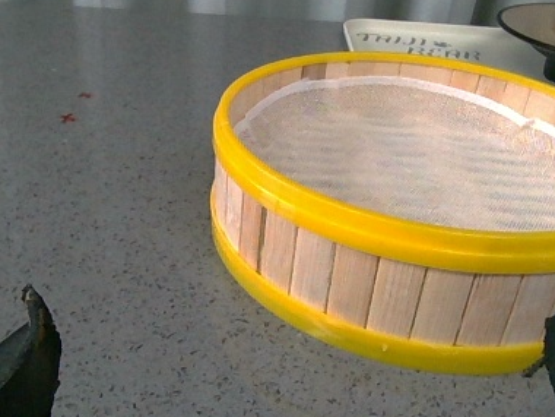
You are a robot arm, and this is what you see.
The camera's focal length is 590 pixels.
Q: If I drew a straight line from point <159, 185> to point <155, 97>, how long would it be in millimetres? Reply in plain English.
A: Estimated: 150mm.
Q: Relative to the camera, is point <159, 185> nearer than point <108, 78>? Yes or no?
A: Yes.
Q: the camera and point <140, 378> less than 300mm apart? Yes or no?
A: Yes.
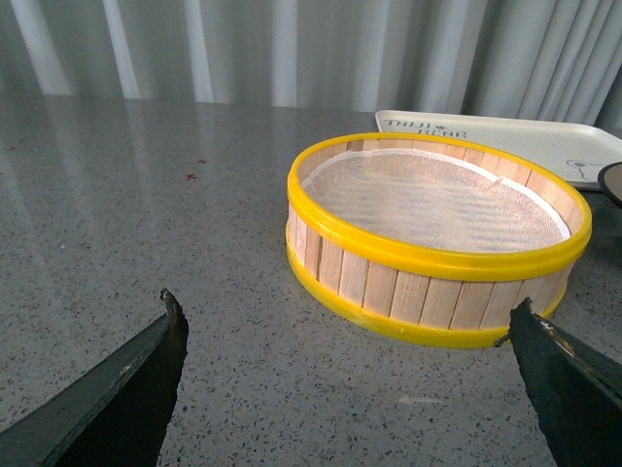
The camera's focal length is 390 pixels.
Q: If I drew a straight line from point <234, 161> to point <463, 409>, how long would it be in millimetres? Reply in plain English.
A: Estimated: 382mm.
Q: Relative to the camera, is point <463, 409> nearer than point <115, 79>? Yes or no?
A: Yes.
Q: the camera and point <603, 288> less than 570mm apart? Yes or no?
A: Yes.
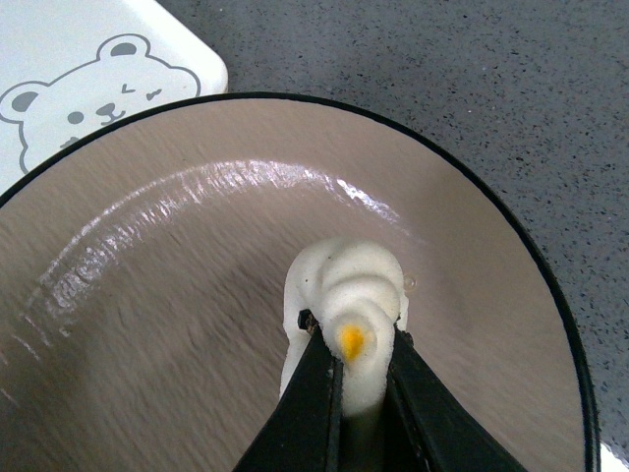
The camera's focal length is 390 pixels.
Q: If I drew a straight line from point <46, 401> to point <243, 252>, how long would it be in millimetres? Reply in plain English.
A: Estimated: 86mm.
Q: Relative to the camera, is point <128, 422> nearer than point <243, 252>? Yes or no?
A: Yes.
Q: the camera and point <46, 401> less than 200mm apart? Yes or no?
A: Yes.
